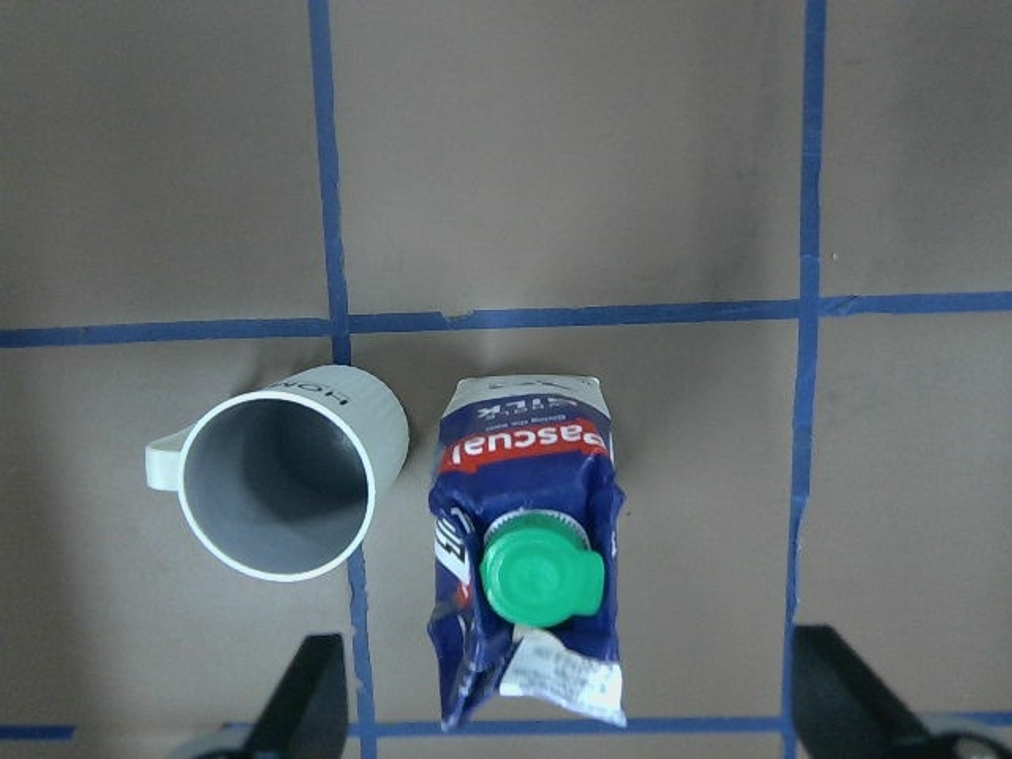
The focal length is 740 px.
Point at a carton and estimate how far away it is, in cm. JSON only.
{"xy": [527, 552], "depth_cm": 23.3}
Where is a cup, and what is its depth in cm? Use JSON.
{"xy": [277, 483], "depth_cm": 38.8}
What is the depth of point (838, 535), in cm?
40.0
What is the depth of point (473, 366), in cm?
39.0
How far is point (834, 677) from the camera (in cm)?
12.5
